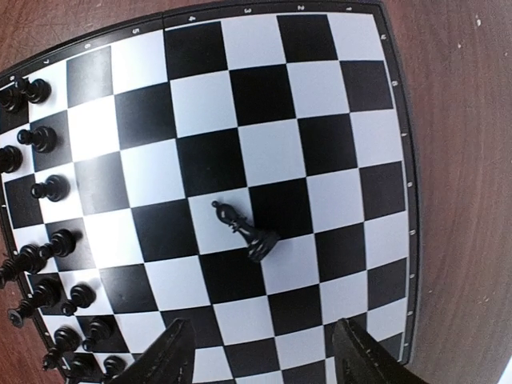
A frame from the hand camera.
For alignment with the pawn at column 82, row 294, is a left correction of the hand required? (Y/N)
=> Y
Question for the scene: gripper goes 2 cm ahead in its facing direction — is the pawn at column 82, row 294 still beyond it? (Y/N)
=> Y
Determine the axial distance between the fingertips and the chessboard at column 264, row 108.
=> about 8.1 cm
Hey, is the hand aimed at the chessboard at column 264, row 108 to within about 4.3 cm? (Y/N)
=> N
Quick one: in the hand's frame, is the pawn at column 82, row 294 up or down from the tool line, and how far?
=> down by 2.3 cm
